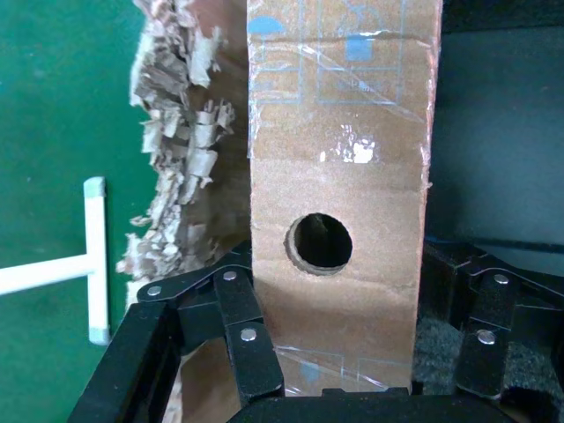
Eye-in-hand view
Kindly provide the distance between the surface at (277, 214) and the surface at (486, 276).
It comes to 0.067 m.
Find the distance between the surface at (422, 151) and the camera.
0.102 m, roughly.
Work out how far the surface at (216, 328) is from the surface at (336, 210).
roughly 0.052 m
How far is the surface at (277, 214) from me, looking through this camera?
It's roughly 0.120 m from the lens.
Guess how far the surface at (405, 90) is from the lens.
Looks like 0.100 m.
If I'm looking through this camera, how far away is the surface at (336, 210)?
Depth: 0.113 m.
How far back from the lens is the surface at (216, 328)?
Around 0.120 m.
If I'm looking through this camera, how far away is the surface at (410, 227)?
It's about 0.108 m away.
